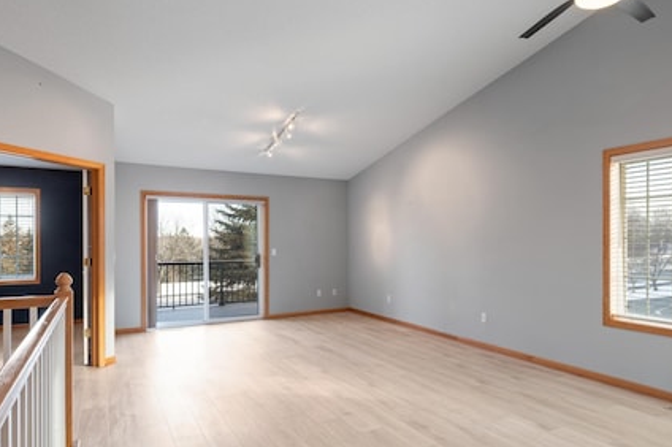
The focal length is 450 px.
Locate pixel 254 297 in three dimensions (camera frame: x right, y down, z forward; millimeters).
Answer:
(-1392, 1311, 7935)

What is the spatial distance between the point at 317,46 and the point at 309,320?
4.44m

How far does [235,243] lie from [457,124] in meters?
4.04

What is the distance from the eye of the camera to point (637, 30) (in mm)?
3762

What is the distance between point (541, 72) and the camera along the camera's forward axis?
4616mm

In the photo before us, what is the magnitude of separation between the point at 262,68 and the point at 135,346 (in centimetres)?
369

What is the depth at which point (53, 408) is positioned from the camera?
2172mm

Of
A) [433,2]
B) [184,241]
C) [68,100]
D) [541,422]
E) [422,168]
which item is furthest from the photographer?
[184,241]

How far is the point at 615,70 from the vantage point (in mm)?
3921

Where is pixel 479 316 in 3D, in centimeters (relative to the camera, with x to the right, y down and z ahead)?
(175, 113, 525)

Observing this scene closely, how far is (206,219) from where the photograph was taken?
7.27 meters

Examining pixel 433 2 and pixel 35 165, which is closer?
pixel 433 2

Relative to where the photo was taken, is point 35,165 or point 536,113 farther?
point 35,165

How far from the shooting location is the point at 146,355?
5203 mm

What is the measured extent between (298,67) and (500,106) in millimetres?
2314

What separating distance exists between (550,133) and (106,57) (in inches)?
163

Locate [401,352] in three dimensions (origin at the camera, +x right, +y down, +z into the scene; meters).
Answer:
(0.78, 1.51, 5.09)

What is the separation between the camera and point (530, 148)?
4698 millimetres

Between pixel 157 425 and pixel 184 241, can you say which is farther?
pixel 184 241

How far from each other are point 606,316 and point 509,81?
2704mm

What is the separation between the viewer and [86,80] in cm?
438

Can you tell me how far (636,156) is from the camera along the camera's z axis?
12.4 feet

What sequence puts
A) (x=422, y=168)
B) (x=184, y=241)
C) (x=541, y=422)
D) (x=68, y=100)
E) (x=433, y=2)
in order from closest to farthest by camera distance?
1. (x=541, y=422)
2. (x=433, y=2)
3. (x=68, y=100)
4. (x=422, y=168)
5. (x=184, y=241)
